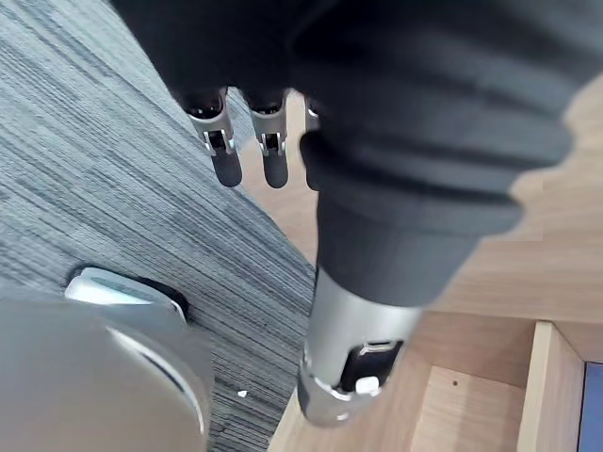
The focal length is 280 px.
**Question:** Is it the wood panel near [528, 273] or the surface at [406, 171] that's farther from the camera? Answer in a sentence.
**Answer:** Depth comparison of the wood panel near [528, 273] and the surface at [406, 171]: the farther is the wood panel near [528, 273].

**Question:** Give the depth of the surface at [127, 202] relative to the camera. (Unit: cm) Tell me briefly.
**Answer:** The depth of the surface at [127, 202] is 53.6 centimeters.

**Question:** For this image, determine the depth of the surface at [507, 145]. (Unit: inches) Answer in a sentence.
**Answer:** The camera is separated from the surface at [507, 145] by 1.7 inches.

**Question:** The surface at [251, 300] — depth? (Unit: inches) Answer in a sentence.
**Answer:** The surface at [251, 300] lies at roughly 25.2 inches from the camera.

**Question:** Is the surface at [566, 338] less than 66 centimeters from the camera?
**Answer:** yes

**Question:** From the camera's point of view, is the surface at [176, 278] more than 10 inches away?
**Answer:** yes

